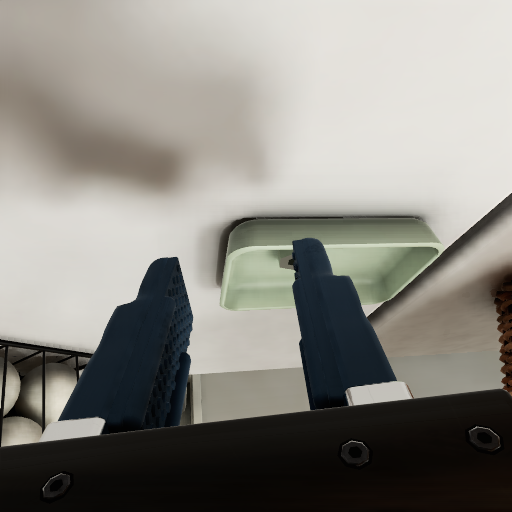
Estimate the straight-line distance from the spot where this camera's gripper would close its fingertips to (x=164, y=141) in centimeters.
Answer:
7.8

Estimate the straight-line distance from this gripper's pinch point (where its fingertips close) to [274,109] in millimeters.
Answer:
77

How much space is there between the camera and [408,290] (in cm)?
44.2

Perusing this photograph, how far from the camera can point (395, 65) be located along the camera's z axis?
0.16 metres

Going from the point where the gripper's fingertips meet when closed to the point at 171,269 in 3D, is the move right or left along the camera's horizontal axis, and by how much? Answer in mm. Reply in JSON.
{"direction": "left", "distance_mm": 23}

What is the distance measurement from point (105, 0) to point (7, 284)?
0.23 m

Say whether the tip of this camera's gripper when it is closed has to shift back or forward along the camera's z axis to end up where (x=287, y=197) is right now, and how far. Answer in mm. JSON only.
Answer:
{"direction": "forward", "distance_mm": 80}

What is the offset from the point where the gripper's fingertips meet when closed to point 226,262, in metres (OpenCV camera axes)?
(-0.012, -0.005, 0.091)

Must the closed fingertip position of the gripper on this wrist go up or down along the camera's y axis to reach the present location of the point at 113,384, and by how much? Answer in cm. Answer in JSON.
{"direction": "down", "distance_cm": 1.9}

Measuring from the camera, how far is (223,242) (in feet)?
0.89

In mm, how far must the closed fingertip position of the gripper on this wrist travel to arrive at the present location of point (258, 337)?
327

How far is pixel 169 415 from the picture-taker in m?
0.11

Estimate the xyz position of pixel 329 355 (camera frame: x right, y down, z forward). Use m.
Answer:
(0.016, 0.022, 0.090)

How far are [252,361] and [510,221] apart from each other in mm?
368

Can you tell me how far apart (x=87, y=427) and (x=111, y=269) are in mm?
221

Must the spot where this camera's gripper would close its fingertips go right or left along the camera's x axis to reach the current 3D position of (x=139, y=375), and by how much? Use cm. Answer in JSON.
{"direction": "left", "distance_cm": 2.1}

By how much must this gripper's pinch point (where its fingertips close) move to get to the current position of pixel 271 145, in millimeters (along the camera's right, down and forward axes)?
(13, -62, 41)

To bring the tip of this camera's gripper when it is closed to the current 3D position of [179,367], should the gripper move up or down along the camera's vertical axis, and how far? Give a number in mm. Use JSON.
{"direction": "down", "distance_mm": 26}

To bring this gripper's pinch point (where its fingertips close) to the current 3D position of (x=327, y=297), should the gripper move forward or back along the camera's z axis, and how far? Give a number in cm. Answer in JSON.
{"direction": "back", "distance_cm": 4.5}

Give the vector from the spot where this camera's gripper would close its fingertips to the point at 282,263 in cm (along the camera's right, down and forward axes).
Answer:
(2.4, -0.4, 12.0)
